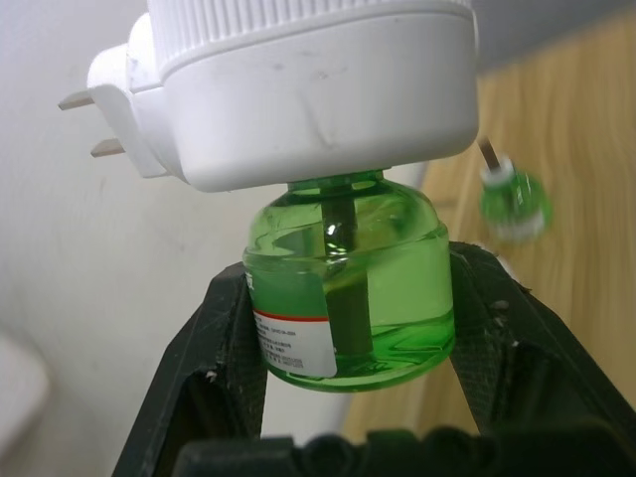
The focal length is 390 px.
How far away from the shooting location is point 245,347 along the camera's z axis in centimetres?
7.3

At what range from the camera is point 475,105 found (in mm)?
65

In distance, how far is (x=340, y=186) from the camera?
0.07m

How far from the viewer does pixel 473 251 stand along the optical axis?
3.37 inches

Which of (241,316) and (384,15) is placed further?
(241,316)

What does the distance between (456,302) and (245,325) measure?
0.140ft

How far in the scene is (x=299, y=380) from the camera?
0.07 m

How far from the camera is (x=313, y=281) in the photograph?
0.07 m

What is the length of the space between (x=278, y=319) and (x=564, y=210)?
30.1 cm

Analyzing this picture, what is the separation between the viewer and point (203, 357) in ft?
0.21

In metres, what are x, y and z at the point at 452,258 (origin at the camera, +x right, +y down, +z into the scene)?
(0.028, 0.004, 0.083)

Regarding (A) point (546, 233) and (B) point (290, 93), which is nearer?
(B) point (290, 93)

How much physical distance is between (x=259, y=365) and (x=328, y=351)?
0.060ft

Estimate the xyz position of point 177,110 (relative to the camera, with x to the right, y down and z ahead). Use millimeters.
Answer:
(-23, -20, 62)

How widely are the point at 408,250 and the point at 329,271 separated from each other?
1.5cm

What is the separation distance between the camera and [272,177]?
62 millimetres

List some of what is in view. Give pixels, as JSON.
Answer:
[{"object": "green bottle", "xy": [350, 288]}]

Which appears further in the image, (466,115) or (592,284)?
(592,284)
